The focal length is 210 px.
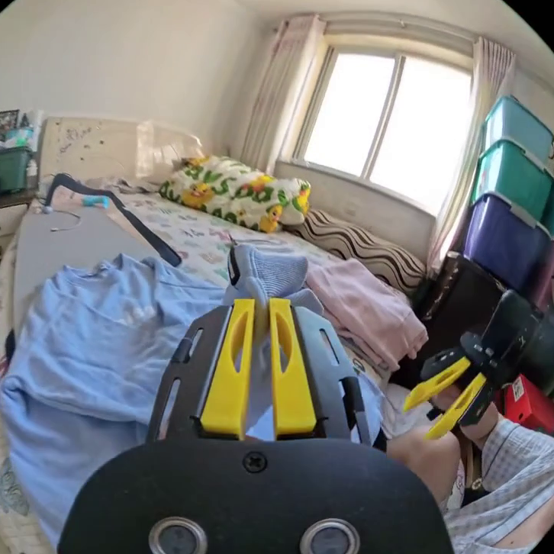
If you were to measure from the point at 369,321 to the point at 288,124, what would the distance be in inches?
84.92

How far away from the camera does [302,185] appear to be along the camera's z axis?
152.6 centimetres

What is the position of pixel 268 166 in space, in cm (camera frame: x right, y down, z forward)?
(-6.6, -111.7, 202.2)

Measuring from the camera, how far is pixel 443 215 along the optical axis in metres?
1.207

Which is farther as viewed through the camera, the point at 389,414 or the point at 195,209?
the point at 195,209

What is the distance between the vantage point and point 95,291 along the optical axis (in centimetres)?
38.4

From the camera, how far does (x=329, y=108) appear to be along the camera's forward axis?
1.865 meters

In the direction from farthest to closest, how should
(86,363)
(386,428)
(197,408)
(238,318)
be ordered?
(386,428) > (86,363) > (238,318) > (197,408)

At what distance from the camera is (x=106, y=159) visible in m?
1.391

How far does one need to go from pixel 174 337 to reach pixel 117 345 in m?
0.107

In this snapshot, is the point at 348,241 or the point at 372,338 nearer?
the point at 372,338

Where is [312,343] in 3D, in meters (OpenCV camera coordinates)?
(0.016, 0.029, 0.090)

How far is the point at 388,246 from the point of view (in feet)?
4.614

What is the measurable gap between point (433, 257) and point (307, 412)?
1589mm

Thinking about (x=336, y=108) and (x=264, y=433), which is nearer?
(x=264, y=433)

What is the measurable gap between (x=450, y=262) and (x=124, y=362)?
4.744 ft

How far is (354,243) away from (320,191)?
0.718 metres

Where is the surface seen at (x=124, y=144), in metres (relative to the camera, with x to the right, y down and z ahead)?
(-1.393, -1.289, 1.481)

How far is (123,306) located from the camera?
0.382 m

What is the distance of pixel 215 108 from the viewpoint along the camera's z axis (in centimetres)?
204.9

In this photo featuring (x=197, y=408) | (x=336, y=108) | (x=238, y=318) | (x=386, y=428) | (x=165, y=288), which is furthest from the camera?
(x=336, y=108)

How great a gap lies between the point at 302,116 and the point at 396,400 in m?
2.613

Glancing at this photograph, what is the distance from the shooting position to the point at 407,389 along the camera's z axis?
951mm
